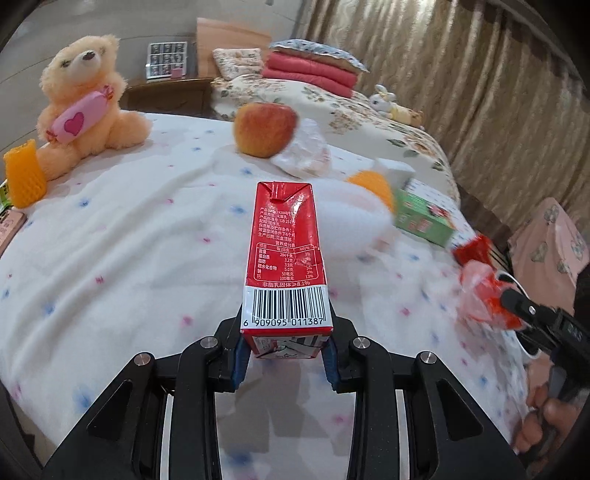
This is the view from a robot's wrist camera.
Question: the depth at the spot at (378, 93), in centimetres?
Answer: I'd estimate 103.7cm.

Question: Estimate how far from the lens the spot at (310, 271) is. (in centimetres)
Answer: Its depth is about 8.9cm.

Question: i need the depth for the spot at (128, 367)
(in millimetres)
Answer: 56mm.

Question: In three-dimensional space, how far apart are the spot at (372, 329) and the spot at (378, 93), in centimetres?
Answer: Best guess: 137.6cm.

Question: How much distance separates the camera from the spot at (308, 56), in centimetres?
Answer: Roughly 99.9cm from the viewpoint.

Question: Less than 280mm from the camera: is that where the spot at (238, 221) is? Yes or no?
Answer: Yes.

